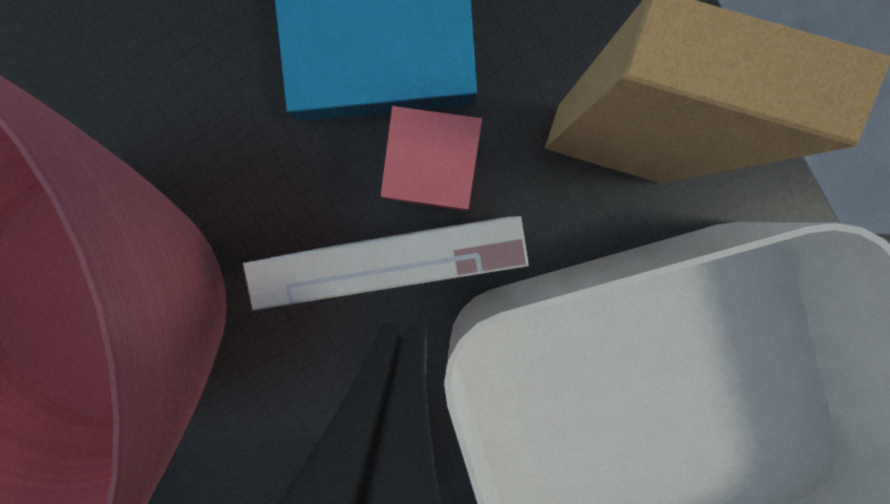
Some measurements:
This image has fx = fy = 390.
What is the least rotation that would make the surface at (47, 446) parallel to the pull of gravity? 25°
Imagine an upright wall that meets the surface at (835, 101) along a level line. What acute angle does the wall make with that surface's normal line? 0°
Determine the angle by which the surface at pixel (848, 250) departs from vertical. 0°
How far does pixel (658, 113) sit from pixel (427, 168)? 3 in
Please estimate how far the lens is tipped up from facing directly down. 6°
